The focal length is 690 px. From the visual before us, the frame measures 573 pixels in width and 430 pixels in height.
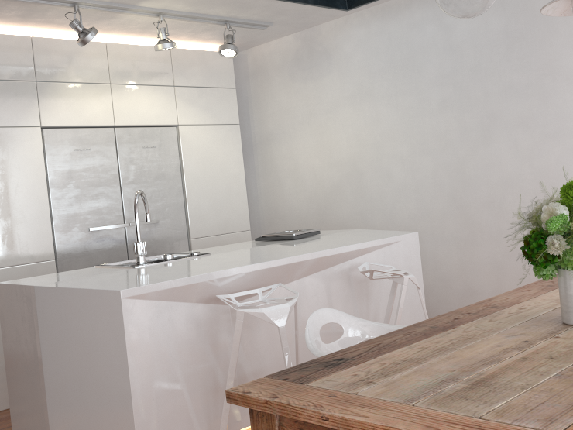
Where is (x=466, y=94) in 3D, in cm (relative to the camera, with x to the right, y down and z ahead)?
(120, -81, 457)

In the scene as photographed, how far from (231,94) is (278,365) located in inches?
114

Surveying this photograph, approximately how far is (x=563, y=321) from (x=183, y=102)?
3996 millimetres

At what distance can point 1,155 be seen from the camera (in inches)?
177

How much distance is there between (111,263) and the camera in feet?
12.9

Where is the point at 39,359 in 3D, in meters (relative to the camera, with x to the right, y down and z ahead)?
(-1.14, 0.67, 3.19)

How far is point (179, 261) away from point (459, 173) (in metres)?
2.08

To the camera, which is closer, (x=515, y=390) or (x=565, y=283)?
(x=515, y=390)

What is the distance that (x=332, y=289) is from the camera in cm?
387

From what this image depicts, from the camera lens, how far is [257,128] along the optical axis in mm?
6110

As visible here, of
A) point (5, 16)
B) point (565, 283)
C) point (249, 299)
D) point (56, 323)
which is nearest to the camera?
point (565, 283)

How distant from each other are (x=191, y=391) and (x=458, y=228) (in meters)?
2.33

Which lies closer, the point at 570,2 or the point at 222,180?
the point at 570,2

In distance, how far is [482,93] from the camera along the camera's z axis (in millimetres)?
4479

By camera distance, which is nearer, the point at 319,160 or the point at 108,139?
the point at 108,139

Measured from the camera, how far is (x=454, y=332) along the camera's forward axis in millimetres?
2105

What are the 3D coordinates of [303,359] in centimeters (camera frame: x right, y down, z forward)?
(9, 78, 372)

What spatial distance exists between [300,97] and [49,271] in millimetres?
2420

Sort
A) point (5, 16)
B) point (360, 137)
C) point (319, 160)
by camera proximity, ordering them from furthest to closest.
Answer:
point (319, 160), point (360, 137), point (5, 16)

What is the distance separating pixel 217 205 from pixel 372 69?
1.68 meters

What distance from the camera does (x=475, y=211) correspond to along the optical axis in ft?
15.1

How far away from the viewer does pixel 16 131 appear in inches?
180

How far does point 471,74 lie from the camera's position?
4.52 meters
